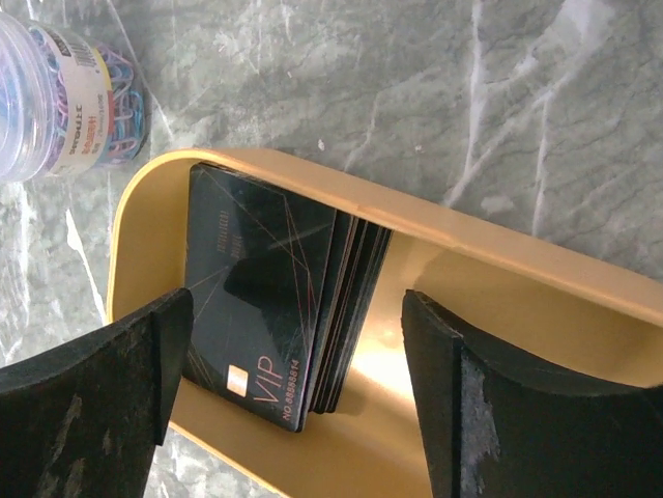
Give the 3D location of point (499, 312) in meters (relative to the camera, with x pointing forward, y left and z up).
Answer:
(0.144, -0.053, -0.020)

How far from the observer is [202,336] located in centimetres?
16.8

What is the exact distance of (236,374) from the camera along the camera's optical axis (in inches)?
6.49

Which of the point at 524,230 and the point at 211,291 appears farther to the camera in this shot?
the point at 211,291

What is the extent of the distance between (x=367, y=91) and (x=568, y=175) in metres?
0.067

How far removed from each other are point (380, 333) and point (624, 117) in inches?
3.89

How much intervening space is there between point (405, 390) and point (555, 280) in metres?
0.083

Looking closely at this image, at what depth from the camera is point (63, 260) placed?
9.21 inches

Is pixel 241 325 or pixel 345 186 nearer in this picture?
pixel 345 186

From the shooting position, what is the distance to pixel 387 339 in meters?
0.163

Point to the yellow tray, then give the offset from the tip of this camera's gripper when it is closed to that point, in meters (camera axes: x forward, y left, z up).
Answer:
[488, 233], offset (-0.029, -0.053, 0.022)

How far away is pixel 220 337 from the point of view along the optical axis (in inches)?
6.48

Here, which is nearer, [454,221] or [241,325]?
[454,221]

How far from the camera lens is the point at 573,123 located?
12.9cm

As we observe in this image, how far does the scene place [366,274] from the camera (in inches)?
5.99

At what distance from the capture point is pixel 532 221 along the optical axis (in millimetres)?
139

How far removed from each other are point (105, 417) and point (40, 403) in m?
0.023

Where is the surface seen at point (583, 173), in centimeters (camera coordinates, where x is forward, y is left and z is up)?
(13.1, -7.2, 2.2)
